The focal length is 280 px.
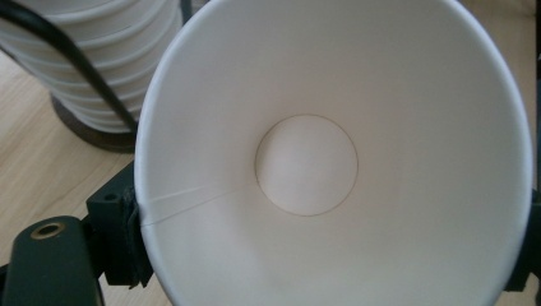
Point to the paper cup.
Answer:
(319, 166)

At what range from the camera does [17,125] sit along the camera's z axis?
0.191 metres

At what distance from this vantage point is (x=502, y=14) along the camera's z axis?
32.4cm

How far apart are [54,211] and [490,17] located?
464mm

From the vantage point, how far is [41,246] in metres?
0.057

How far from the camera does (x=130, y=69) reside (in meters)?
0.136

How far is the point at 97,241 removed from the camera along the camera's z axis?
0.064 metres

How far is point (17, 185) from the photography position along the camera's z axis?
17.8 centimetres

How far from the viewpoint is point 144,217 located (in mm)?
69

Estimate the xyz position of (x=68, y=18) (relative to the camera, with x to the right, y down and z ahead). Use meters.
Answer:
(-0.075, -0.050, 0.102)

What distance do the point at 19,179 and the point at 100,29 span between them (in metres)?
0.136

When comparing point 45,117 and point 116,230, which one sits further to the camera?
point 45,117

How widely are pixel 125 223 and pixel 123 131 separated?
0.141 m

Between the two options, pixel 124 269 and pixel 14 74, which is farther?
pixel 14 74

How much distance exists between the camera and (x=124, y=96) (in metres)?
0.148

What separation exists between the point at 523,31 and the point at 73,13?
43.6 cm

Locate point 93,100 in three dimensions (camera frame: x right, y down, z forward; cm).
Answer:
(-9.5, -2.9, 14.8)

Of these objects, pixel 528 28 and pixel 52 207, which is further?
pixel 528 28
